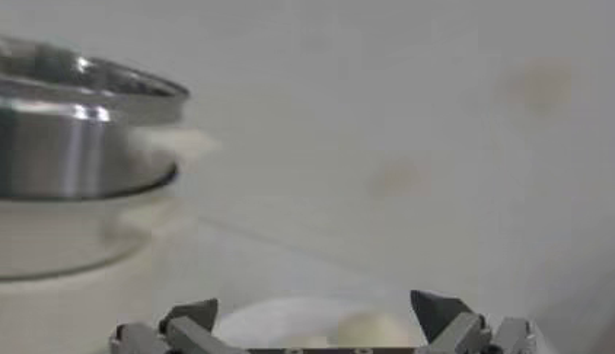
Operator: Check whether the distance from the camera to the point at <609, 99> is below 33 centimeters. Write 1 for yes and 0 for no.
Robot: 0
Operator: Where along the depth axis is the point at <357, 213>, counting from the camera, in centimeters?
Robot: 69 centimeters.
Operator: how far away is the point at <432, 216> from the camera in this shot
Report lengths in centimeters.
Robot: 68 centimeters.
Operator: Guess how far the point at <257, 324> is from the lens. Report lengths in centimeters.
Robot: 48 centimeters.
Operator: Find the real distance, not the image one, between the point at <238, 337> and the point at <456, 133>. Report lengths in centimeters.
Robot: 40 centimeters.
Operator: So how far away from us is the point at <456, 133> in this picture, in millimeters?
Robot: 661 millimeters.
